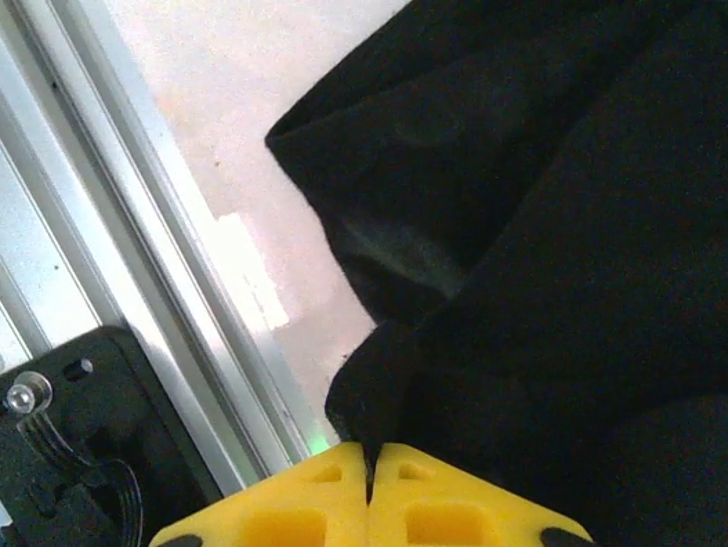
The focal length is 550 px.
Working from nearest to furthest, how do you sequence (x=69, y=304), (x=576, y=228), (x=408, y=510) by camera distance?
1. (x=408, y=510)
2. (x=576, y=228)
3. (x=69, y=304)

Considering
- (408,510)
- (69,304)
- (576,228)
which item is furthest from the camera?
(69,304)

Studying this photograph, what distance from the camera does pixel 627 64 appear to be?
14.7cm

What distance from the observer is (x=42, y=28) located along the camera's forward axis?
0.17 metres

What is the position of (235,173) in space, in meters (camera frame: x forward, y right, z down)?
(0.168, -0.040, -0.031)

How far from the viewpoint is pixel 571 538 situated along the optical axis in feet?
0.20

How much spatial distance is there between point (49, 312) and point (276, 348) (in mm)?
78

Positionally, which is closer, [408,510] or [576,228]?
[408,510]

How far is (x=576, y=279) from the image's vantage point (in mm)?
156

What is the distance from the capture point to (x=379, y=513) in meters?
0.07

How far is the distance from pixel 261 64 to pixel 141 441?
13.0cm

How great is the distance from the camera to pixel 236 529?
6.5 centimetres

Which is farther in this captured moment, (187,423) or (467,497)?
(187,423)

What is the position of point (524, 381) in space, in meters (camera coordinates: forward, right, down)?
(0.165, 0.049, 0.033)

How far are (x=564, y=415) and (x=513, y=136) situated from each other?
3.36 inches

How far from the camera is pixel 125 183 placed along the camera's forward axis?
18.2 cm

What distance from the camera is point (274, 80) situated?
0.16m

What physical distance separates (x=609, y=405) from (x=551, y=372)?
0.02m

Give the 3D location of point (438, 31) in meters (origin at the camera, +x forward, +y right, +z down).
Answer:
(0.150, 0.021, -0.067)

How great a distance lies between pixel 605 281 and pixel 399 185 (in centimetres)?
6.5

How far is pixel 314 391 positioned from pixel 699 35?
15.1 cm

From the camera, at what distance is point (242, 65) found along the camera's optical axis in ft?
0.53

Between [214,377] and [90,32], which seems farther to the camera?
[214,377]
